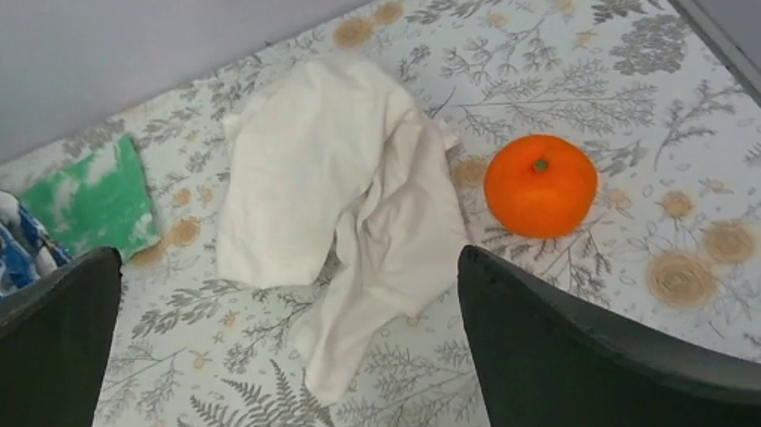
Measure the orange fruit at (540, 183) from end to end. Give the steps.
Actual size ~ 7.3 cm
Opposite edges: (540, 135), (540, 239)
Apparent size = 239 - 135 = 104 px
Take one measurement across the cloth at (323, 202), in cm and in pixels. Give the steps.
Actual size ~ 21.5 cm
Opposite edges: (237, 113), (425, 306)
Apparent size = sqrt((425 - 237)**2 + (306 - 113)**2) = 269 px
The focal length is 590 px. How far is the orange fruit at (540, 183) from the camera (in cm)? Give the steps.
Depth = focal length * actual size / apparent size = 590 * 7.3 / 104 = 41.4 cm
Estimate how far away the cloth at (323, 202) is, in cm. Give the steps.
Depth = focal length * actual size / apparent size = 590 * 21.5 / 269 = 47.2 cm
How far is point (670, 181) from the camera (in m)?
0.416
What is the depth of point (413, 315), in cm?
43.5
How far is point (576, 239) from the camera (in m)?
0.421
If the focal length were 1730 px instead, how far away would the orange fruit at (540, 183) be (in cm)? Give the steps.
Depth = focal length * actual size / apparent size = 1730 * 7.3 / 104 = 121.4 cm
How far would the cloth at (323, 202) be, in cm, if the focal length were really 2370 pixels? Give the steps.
Depth = focal length * actual size / apparent size = 2370 * 21.5 / 269 = 189.4 cm
